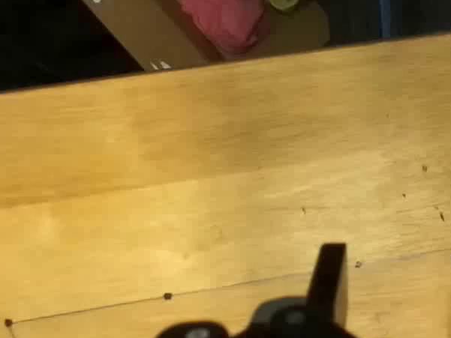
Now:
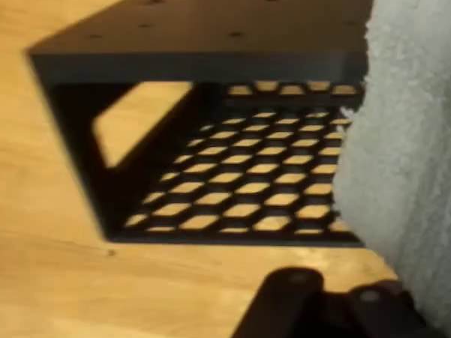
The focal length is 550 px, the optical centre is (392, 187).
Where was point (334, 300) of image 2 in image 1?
on the gripper
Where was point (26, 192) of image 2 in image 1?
out of view
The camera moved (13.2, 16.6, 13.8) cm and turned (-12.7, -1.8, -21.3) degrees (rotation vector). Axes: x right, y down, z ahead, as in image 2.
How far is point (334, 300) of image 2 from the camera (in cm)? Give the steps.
Same point in image 1: it moves with the camera, so can't triangulate
Depth by eye ≈ 12.2 cm
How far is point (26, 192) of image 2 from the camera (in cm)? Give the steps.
Same point in image 1: out of view, so can't triangulate
Depth by eye ≈ 37.7 cm
